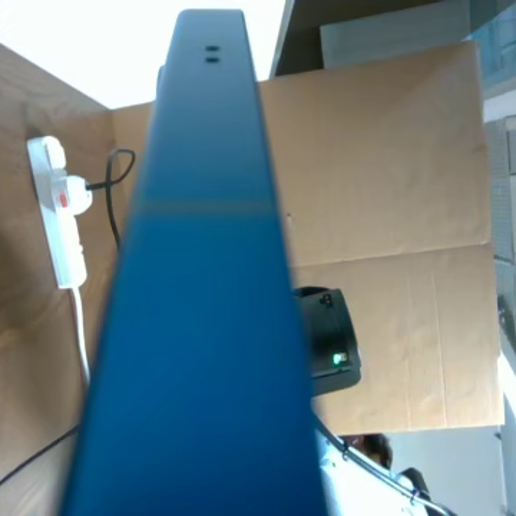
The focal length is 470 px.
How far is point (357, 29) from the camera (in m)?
2.70
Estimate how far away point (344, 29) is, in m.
2.69
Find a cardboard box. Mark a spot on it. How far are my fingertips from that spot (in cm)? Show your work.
Where the fingertips would meet: pixel (194, 423), depth: about 9.5 cm
Cardboard box: pixel (374, 123), depth: about 94.4 cm
Forward = object depth - fingertip depth = 94.4 - 9.5 = 84.9 cm
Right of the fingertips: about 35.9 cm
Down from the fingertips: about -30.7 cm
Straight-line distance = sqrt(forward^2 + right^2 + down^2) = sqrt(84.9^2 + 35.9^2 + (-30.7)^2) = 97.2 cm
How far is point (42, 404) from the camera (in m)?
0.55
